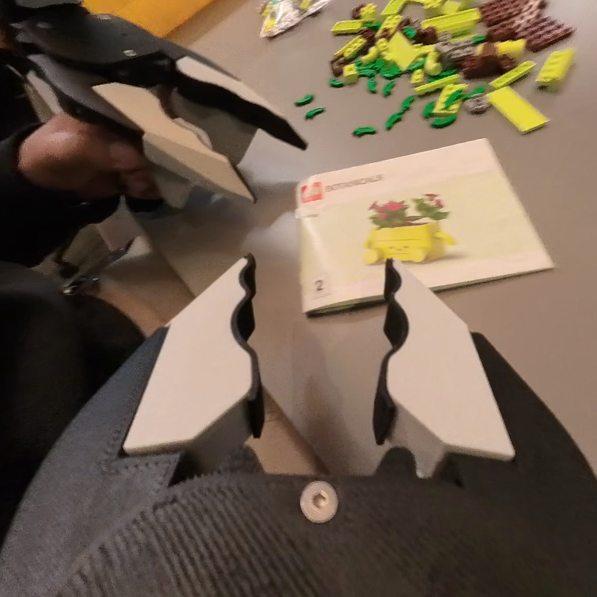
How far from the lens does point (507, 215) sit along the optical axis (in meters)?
0.173

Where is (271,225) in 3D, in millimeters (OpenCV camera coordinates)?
(-20, -56, 234)

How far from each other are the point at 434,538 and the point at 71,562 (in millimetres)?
54

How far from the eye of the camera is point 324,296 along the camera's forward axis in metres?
0.188

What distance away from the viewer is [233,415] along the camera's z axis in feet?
0.230

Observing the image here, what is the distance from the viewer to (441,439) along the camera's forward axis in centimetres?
6.2

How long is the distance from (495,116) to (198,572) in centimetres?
27.9

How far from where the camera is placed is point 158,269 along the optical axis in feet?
0.863

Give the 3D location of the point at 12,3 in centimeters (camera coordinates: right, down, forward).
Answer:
(-15.4, -16.1, 17.4)

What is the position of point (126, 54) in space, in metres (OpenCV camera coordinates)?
(-0.102, -0.148, 0.190)

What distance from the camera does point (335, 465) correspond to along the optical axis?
15.2 cm

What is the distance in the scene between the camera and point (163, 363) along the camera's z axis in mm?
83

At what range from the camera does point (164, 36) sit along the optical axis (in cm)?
47.0

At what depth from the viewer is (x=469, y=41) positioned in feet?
0.757

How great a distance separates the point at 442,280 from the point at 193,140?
160mm

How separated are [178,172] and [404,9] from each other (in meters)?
0.313

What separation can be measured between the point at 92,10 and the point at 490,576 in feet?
2.033
